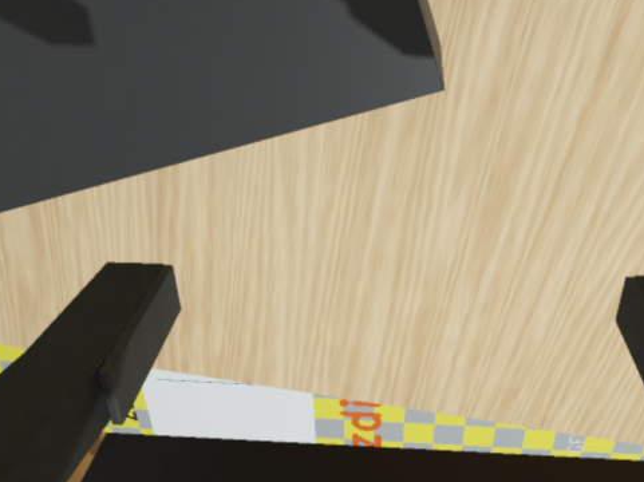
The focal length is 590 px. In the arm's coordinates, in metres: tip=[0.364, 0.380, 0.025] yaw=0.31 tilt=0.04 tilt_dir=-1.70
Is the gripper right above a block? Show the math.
Block: at (198, 40)
Where the gripper would land: (408, 71)
Offset right in the image ≈ -0.052 m
Offset up in the image ≈ 0.022 m
Image right, in the arm's axes = (cos(yaw), sin(yaw)) = (cos(0.31), sin(0.31)) = (0.952, 0.305)
Image up, in the arm's axes = (-sin(yaw), cos(yaw)) = (-0.305, 0.952)
Move = offset right · image right + offset up · image up = -0.052 · (0.952, 0.305) + 0.022 · (-0.305, 0.952) = (-0.056, 0.005) m
New position = tip + move = (0.364, 0.380) + (-0.056, 0.005) = (0.308, 0.385) m
Length of the move = √((-0.056)² + 0.005²) = 0.056 m
Lined up (within 0.02 m)? 0.056 ≥ 0.02, so no
